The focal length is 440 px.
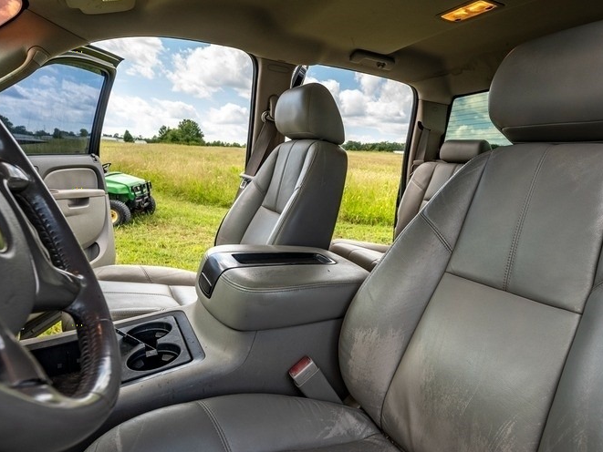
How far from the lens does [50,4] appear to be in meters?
1.84

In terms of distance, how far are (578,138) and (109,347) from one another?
1.02 m

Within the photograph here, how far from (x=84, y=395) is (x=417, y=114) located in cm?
330

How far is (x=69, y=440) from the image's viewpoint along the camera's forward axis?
471 mm

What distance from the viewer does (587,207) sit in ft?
2.80

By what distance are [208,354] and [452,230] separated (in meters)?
0.79

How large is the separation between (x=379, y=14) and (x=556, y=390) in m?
1.77

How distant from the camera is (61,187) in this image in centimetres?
258

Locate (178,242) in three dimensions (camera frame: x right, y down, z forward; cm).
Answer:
(-87, 12, 333)

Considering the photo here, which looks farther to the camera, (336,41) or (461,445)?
(336,41)

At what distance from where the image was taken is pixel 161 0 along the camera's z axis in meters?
2.00

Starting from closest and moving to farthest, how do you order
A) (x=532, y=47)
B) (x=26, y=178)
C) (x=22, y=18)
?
(x=26, y=178), (x=532, y=47), (x=22, y=18)

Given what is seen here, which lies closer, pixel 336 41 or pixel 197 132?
pixel 336 41

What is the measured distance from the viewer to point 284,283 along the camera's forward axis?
4.43 ft

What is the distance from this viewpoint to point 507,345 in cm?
88

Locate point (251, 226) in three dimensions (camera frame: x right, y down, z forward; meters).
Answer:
(-0.24, 0.00, 2.30)

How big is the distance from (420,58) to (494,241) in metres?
2.02

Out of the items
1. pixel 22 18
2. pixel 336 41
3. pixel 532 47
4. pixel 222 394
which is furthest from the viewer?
pixel 336 41

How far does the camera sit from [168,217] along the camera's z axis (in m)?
3.36

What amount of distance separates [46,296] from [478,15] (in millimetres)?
2001

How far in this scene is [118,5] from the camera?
1.96 meters

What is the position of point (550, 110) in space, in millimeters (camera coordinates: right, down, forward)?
(581, -268, 946)

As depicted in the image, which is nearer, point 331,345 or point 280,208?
point 331,345
